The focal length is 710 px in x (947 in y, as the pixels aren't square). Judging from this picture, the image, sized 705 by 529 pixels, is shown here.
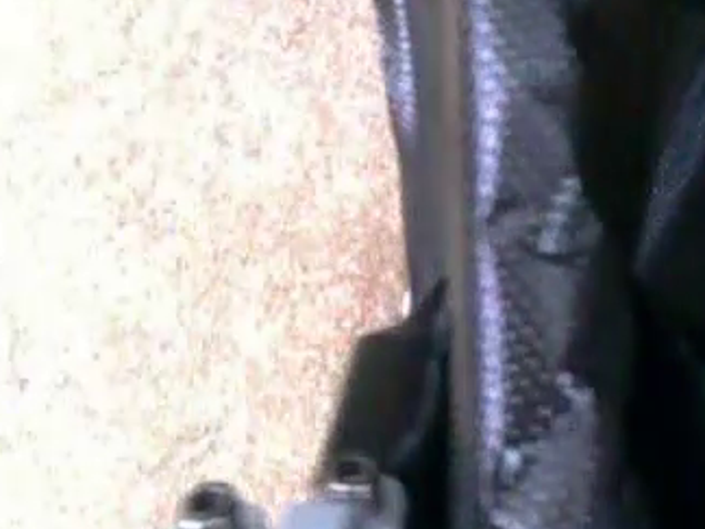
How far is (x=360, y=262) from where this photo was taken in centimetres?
33.2

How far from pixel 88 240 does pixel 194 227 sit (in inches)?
1.68

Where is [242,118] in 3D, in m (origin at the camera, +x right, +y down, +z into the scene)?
(-0.047, -0.049, 0.339)

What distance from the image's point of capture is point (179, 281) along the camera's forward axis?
32.3 cm

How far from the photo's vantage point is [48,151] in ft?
1.080

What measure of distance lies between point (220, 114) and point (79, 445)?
0.122m

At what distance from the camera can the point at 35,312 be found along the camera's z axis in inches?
12.47

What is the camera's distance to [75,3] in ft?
1.119

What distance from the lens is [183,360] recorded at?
0.317 metres

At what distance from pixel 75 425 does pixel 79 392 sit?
1.0 centimetres

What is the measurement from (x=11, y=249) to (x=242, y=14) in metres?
0.124

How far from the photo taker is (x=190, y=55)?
0.342 metres

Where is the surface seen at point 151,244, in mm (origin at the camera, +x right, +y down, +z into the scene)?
(-84, -5, 325)

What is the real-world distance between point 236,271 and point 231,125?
0.167 feet

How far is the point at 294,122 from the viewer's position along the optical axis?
0.341m

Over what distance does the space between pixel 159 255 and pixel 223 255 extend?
0.026 metres

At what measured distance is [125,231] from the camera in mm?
326

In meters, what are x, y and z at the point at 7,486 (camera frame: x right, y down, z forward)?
(-0.133, 0.067, 0.303)
